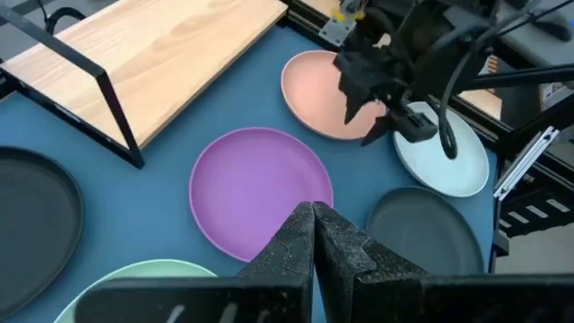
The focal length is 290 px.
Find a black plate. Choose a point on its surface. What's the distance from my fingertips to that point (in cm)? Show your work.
Where the fingertips would meet: pixel (316, 215), depth ≈ 11.0 cm
Black plate: pixel (417, 224), depth ≈ 44.9 cm
Forward = object depth - fingertip depth = 44.9 - 11.0 = 33.9 cm
Right of the fingertips ≈ 18.8 cm
Down from the fingertips ≈ 7.4 cm
Distance = √(forward² + right² + down²) = √(33.9² + 18.8² + 7.4²) = 39.5 cm
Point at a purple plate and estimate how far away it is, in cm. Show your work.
Position in the image: (260, 173)
Edge pixels: (197, 223), (309, 149)
Size in the image = √((309 - 197)² + (223 - 149)²) = 134 px
Actual size ≈ 19.2 cm
Depth = focal length · actual size / size in the image = 290 · 19.2 / 134 = 41.6 cm
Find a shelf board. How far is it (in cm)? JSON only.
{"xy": [164, 44], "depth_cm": 43.1}
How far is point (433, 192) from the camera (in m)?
0.464
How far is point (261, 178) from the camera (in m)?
0.418
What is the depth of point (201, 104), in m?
0.452
